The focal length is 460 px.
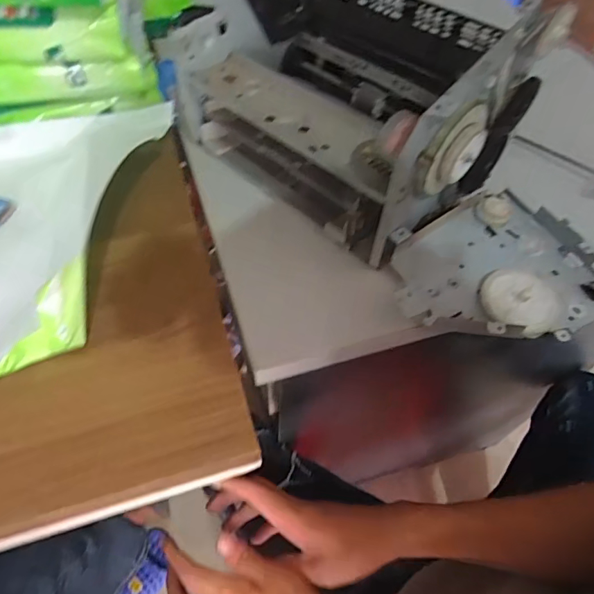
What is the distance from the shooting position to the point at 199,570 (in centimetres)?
37.6

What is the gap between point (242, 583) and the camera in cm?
36.7

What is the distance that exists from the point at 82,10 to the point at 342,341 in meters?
0.411

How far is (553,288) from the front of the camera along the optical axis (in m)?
0.446

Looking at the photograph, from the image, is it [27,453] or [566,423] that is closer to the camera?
[27,453]

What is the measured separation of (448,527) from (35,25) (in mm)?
610

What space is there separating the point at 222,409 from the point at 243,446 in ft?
0.111

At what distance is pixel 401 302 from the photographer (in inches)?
15.93

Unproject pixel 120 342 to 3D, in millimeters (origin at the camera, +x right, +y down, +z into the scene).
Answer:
(-161, 41, 402)

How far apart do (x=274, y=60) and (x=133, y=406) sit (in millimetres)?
457

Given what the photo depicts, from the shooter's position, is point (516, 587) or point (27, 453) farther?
point (516, 587)

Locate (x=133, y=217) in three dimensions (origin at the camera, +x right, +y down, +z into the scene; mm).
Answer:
(-180, -86, 492)

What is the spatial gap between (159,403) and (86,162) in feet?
1.039

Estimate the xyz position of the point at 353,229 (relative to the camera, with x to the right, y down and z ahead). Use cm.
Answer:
(5.5, -6.7, 46.2)

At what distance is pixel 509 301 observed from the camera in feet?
1.409

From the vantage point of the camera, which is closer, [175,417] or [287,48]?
[175,417]

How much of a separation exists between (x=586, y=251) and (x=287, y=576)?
0.400 meters

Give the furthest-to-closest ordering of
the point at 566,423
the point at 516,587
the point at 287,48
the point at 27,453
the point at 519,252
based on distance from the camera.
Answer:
the point at 566,423
the point at 287,48
the point at 519,252
the point at 516,587
the point at 27,453

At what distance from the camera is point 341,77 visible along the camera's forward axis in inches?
22.26

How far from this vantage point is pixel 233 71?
19.87 inches

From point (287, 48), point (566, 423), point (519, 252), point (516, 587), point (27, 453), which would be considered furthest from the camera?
point (566, 423)

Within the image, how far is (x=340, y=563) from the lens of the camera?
1.176 ft

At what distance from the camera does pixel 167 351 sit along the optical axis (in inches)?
15.52
